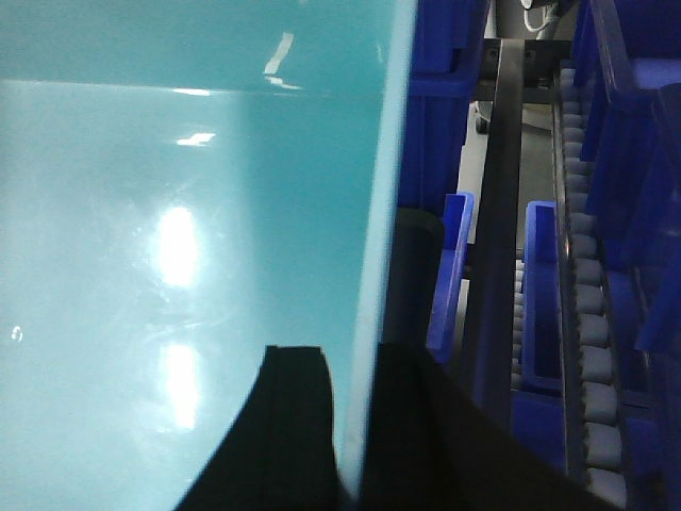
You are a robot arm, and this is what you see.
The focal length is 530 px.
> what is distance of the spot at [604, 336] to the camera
About 45.9 cm from the camera.
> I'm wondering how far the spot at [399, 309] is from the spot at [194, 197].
approx 30.9 cm
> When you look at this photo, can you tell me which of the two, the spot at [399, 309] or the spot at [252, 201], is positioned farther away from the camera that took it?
My answer is the spot at [399, 309].
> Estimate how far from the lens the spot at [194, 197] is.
About 21.7 cm from the camera.
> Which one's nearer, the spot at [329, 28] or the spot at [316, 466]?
The spot at [316, 466] is closer to the camera.
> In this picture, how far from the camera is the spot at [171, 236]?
About 21.3 cm.
